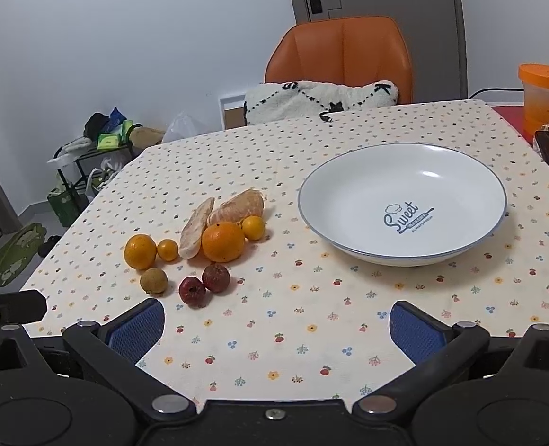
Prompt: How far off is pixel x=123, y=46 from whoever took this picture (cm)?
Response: 168.3 cm.

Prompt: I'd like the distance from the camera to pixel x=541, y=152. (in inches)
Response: 14.4 in.

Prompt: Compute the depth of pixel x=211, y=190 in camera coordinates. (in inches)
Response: 19.0 in.

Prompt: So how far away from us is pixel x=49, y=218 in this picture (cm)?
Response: 230.3 cm.

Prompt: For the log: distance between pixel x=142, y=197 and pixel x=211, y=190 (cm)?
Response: 12.1 cm.

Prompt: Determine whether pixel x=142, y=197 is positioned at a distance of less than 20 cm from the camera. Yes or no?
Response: No.

